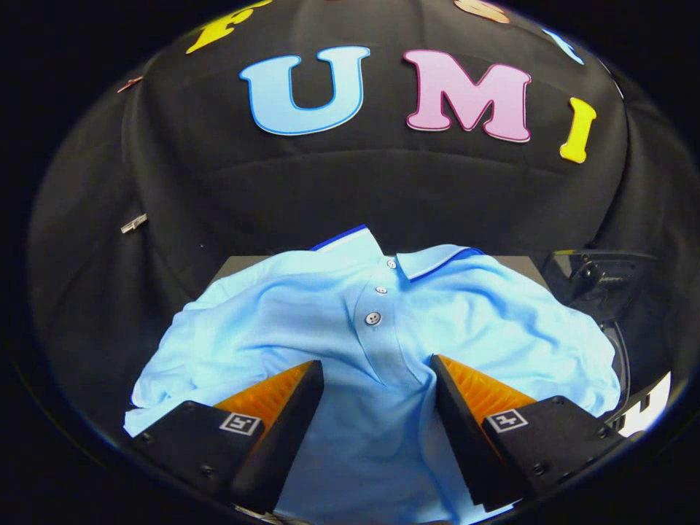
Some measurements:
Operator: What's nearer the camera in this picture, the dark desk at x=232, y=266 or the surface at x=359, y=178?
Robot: The dark desk at x=232, y=266
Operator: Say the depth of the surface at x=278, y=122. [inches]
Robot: About 18.5 inches
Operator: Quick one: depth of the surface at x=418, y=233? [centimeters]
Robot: About 71.1 centimeters
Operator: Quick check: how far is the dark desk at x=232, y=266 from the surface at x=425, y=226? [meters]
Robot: About 0.577 meters
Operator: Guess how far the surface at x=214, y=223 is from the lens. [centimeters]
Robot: About 66.4 centimeters
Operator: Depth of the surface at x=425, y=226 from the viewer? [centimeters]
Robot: About 69.2 centimeters
